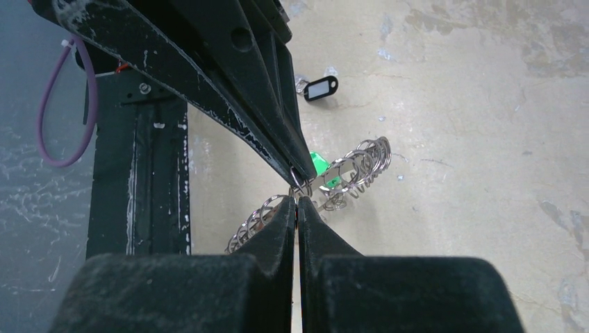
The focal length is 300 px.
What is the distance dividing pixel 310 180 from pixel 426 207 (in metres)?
0.194

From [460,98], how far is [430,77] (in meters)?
0.041

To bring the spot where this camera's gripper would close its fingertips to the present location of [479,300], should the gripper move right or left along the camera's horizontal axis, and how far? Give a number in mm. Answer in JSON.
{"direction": "right", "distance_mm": 20}

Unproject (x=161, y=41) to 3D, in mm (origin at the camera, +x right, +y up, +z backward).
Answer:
(-51, 48, -110)

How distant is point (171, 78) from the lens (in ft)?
0.394

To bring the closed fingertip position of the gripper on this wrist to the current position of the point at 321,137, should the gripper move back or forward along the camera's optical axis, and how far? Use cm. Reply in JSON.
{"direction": "forward", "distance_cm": 19.0}

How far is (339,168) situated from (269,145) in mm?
50

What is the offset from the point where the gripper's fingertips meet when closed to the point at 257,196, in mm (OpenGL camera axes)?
(-45, -12, -177)

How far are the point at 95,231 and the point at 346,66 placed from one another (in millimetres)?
339

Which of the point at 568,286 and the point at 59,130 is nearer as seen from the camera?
the point at 568,286

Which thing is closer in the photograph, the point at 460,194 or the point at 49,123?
the point at 460,194

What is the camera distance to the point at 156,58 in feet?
0.372

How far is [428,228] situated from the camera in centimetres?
30.2

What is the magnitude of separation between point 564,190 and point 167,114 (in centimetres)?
44.1

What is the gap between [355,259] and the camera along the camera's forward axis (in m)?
0.034

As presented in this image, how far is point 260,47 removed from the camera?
6.09 inches

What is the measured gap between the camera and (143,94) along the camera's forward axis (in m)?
0.360

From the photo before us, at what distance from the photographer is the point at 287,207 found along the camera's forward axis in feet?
0.411

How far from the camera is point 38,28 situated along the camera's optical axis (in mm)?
408

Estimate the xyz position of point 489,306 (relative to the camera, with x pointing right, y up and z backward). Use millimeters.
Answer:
(20, -14, -31)

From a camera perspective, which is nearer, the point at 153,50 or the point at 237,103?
the point at 153,50

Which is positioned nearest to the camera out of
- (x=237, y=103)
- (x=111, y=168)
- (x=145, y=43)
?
(x=145, y=43)

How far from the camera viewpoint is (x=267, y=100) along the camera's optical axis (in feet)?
0.439

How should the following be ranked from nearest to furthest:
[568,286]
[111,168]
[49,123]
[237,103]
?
[237,103], [568,286], [111,168], [49,123]

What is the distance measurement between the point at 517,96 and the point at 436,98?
8.9cm

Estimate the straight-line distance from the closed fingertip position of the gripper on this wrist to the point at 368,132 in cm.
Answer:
21.2

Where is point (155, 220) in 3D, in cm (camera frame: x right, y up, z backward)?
(-15.5, -5.3, -32.3)
